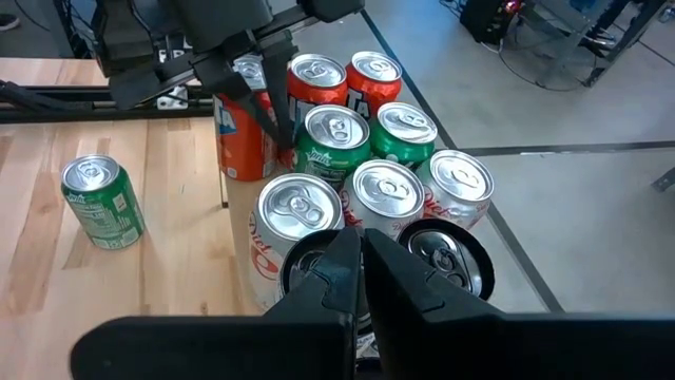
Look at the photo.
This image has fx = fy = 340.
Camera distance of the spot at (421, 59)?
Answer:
I'd say 2.708 m.
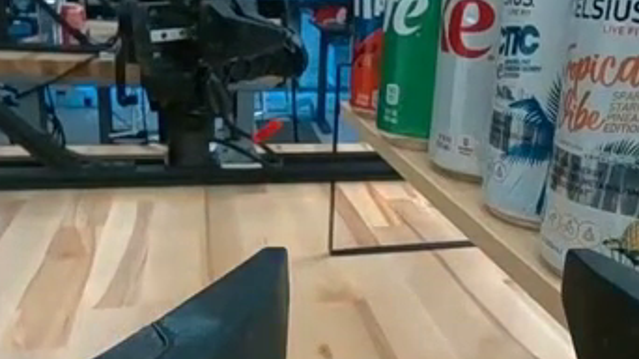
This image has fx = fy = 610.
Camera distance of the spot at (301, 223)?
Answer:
I'd say 0.609 m.
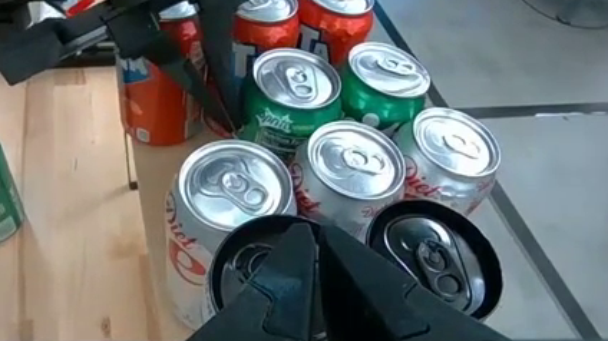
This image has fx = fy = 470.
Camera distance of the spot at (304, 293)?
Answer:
I'd say 0.072 m.
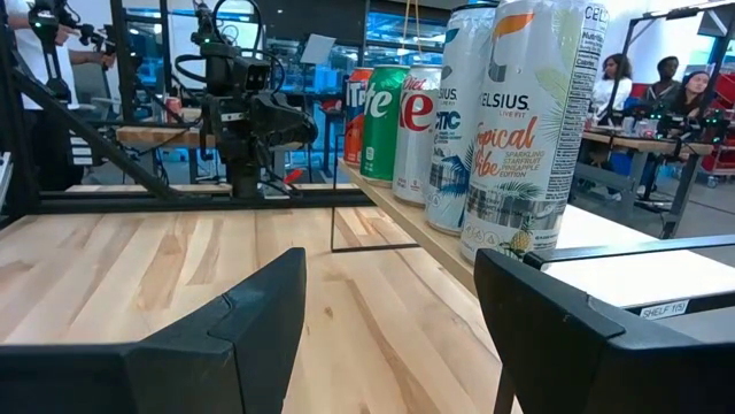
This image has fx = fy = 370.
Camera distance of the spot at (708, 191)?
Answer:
I'd say 3.770 m.
